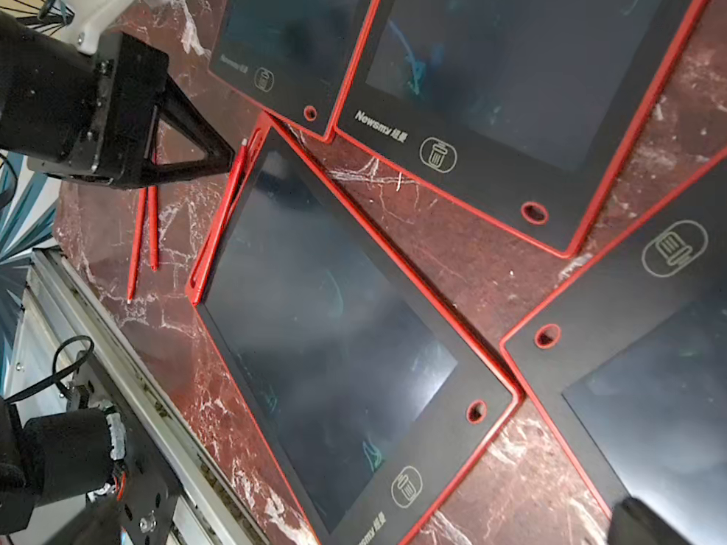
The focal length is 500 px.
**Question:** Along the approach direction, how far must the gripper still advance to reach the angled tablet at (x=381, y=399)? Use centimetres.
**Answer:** Approx. 12.4 centimetres.

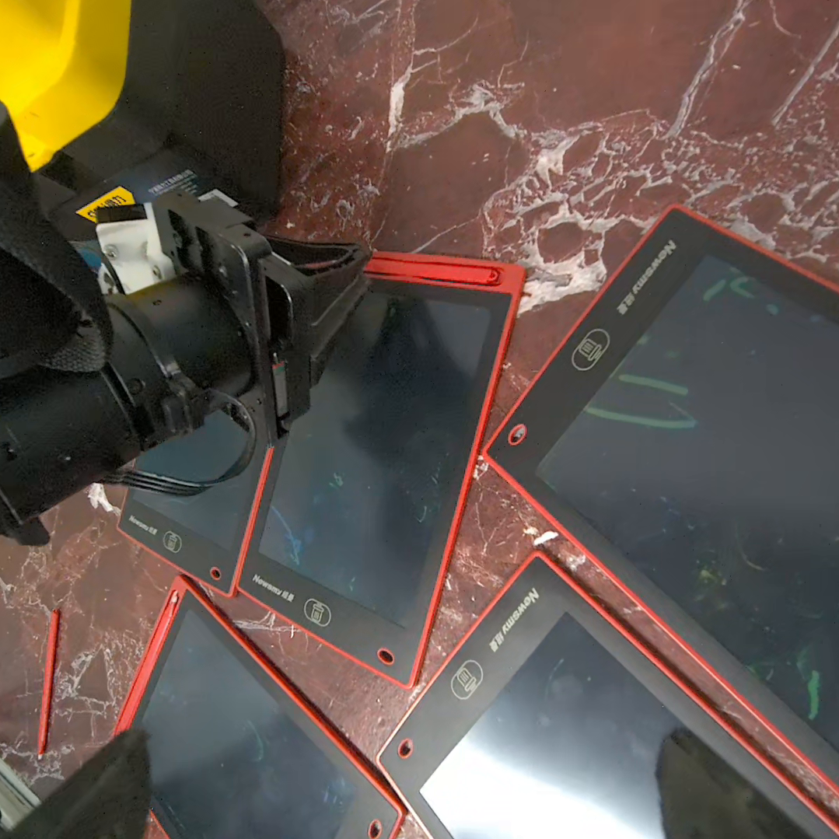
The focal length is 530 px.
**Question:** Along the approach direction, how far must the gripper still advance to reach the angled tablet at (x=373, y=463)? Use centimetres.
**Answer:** Approx. 21.7 centimetres.

